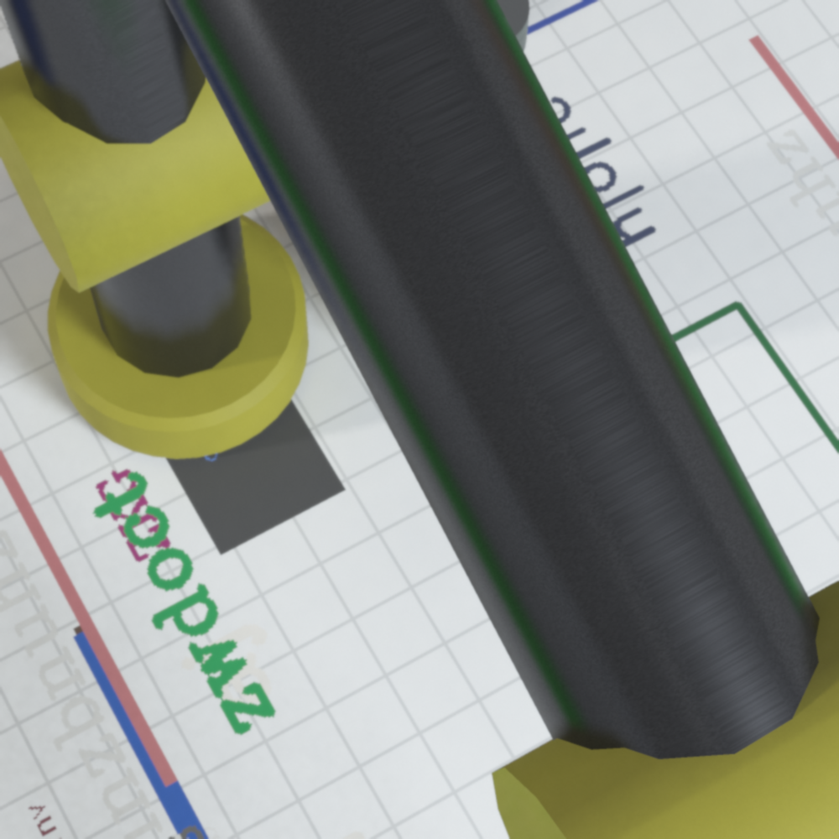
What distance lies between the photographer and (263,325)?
0.830 metres

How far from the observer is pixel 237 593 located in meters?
0.822

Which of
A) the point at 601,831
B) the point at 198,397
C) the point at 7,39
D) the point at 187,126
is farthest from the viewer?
the point at 7,39

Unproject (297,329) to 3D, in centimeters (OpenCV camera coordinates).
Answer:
(-4.8, -3.6, 83.1)

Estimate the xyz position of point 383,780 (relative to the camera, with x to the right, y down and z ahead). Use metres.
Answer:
(-0.013, 0.136, 0.793)

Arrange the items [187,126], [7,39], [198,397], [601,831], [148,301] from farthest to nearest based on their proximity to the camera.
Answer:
[7,39]
[198,397]
[148,301]
[187,126]
[601,831]

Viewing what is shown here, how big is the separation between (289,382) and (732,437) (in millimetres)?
180

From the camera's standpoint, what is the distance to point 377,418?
2.797 feet

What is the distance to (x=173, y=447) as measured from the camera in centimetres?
83.0

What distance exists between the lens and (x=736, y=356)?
86.5cm

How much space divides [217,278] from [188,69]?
0.116m

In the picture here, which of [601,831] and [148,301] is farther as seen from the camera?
[148,301]

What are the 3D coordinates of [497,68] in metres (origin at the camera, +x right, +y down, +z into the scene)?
(0.015, -0.068, 0.408)

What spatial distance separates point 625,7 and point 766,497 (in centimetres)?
23.8

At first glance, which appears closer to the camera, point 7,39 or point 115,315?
point 115,315

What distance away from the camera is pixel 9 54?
92.0cm

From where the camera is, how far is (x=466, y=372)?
401 millimetres

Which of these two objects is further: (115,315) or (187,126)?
(115,315)

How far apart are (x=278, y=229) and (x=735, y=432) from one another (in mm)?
208

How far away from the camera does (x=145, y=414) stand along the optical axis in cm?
81.4

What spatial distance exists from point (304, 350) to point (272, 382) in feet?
0.094

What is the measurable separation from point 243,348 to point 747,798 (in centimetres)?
46.1

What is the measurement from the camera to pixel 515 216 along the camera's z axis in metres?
0.401
